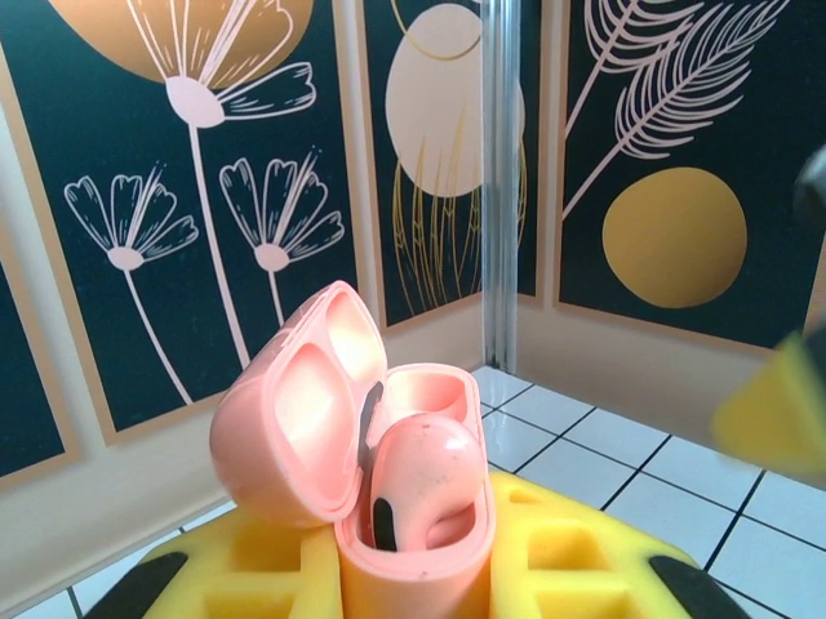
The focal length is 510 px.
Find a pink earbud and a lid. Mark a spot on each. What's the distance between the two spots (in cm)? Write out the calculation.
Pink earbud: at (429, 461), depth ~ 6.7 cm
Lid: at (285, 435), depth ~ 6.1 cm
Difference across the image ~ 1.8 cm
Depth difference = 6.7 - 6.1 = 0.6 cm
Straight-line distance = sqrt(difference across the image**2 + depth difference**2) = sqrt(1.8**2 + 0.6**2) = 1.9 cm
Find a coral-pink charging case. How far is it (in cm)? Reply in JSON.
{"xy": [256, 457], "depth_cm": 5.9}
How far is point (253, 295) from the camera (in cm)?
56.5
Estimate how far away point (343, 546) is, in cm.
6.6
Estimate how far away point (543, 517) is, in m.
0.073
